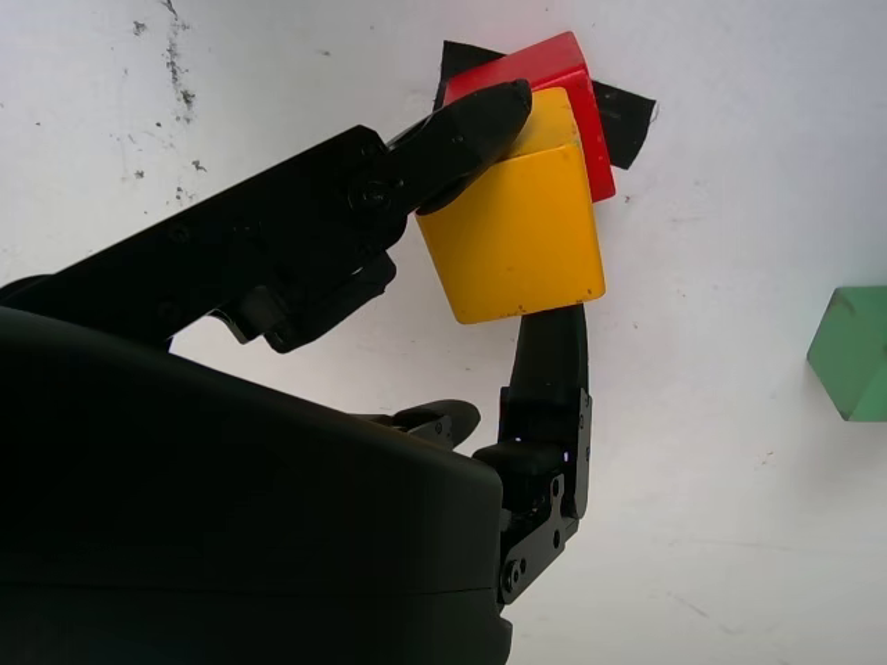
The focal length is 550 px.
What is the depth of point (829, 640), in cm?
49.3
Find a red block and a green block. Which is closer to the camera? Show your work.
Red block: at (552, 63), depth ≈ 17.5 cm
Green block: at (848, 349), depth ≈ 24.9 cm
Comparison: 17.5 < 24.9
Closer: red block
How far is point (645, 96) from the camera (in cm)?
21.1
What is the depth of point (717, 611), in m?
0.476
